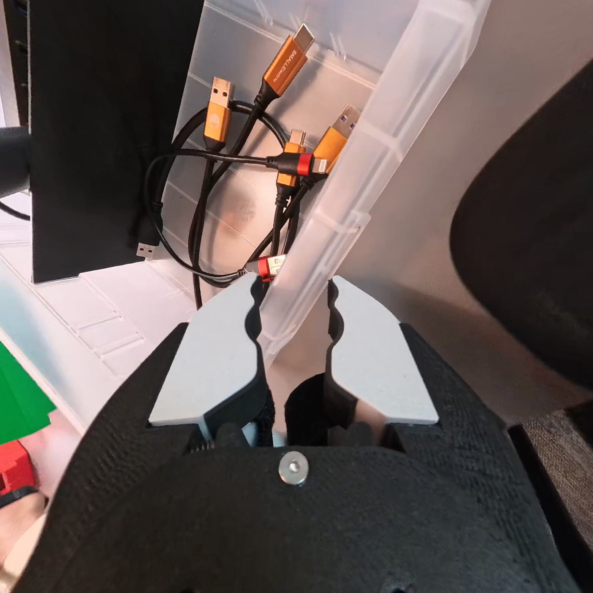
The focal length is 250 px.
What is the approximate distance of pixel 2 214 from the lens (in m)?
0.193

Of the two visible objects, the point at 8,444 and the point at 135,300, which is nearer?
the point at 135,300

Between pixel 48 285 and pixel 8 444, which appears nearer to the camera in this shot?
pixel 48 285

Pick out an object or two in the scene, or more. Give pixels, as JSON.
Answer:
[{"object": "clear bin", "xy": [378, 179]}]

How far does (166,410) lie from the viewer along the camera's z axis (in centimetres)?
6.4

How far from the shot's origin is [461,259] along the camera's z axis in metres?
0.114

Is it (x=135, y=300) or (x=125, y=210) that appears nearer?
(x=125, y=210)

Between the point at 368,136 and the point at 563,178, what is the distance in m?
0.070

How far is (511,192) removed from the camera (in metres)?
0.095

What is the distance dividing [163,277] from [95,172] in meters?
0.091

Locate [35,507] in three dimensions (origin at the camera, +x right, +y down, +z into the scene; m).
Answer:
(-0.397, 0.321, 0.378)

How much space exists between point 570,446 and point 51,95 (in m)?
1.217

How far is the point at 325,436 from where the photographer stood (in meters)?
0.169

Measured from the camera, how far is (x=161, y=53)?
0.445 feet

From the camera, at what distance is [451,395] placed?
6.7 centimetres

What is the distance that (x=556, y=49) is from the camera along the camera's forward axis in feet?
0.304

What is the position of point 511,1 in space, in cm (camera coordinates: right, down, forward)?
(8.2, -11.2, 9.4)

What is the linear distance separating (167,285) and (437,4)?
222 millimetres
